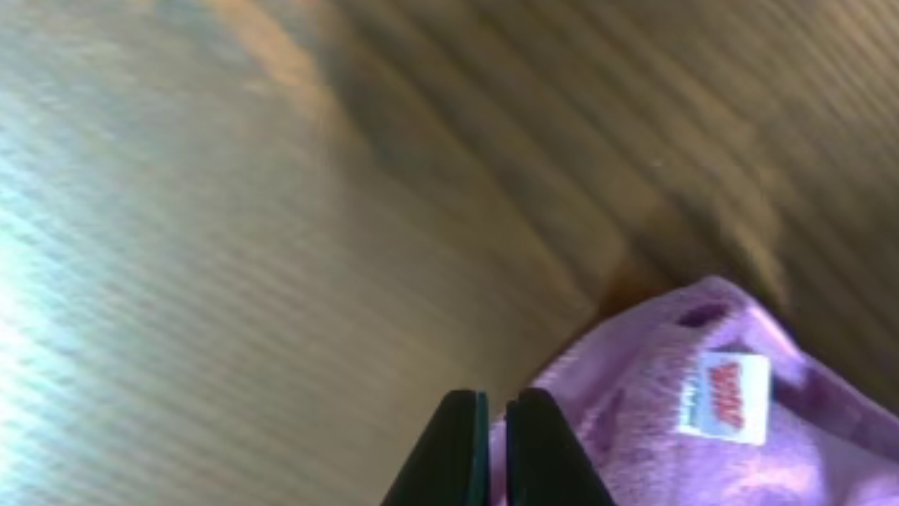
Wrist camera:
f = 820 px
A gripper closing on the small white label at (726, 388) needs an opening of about 0.02 meters.
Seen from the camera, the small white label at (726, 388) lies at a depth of 0.18 meters.
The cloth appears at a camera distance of 0.20 meters.
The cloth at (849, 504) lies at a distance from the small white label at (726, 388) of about 0.05 meters.
